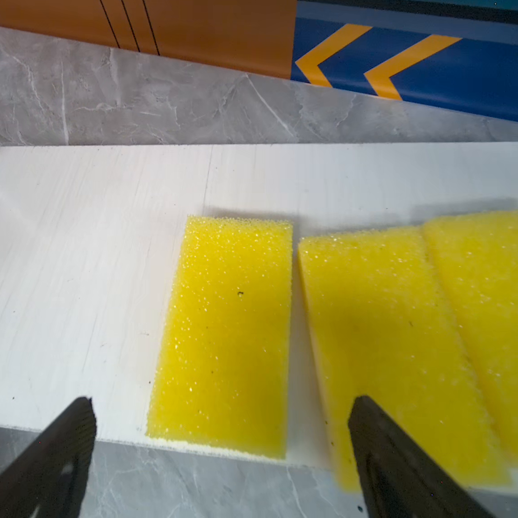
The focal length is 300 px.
Question: Any idea how wide the cleaning sponges is? Measure in mm.
Answer: 66

